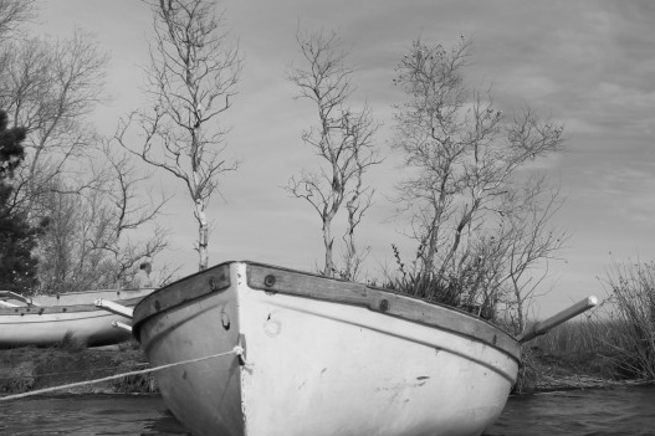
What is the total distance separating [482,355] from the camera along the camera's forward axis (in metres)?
7.15

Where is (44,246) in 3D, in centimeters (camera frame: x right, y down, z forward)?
(-1070, 111, 3471)

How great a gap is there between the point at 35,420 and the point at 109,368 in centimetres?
419

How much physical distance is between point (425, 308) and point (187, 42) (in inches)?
722

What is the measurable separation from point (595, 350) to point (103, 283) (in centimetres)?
2027

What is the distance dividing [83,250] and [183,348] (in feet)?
98.9

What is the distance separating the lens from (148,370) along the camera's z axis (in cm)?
640

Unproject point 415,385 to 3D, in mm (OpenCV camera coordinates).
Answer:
(649, 1232, 6431)

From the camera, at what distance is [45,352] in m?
15.4

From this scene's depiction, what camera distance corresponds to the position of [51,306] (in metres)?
16.2

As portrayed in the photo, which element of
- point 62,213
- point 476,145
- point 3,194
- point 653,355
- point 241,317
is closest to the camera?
point 241,317

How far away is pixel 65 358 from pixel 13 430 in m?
5.45

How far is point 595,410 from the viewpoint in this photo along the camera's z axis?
36.2 feet

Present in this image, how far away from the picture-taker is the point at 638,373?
15.4 metres

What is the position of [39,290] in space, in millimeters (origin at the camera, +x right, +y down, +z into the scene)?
(-7574, 1919, 24105)

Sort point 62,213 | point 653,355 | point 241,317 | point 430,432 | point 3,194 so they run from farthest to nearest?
point 62,213 > point 3,194 > point 653,355 > point 430,432 > point 241,317

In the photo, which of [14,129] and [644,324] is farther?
[14,129]

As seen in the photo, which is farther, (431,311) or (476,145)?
(476,145)

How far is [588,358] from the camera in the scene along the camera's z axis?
17125 mm

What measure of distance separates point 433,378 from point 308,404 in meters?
1.19

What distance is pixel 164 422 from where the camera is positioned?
10.3 metres

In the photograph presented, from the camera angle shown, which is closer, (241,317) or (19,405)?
(241,317)

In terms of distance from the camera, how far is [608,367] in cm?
1604
